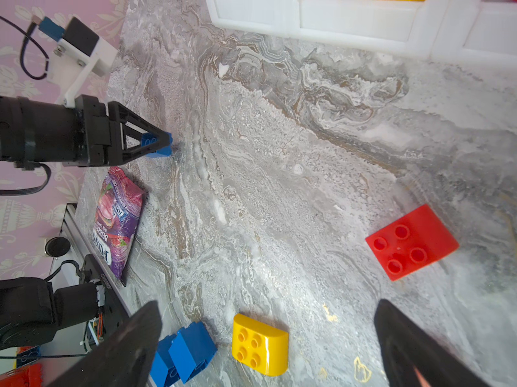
Q1. Locate the loose red lego at <412, 242> first; is the loose blue legos on its left or right side in the image?
A1. left

Q2. To get the loose red lego at <412, 242> onto the loose blue legos, is the required image direction down or up?
A2. down

Q3. Can you tell whether the loose blue legos is farther from the camera or closer to it than the loose red lego at <412, 242>?
A3. farther

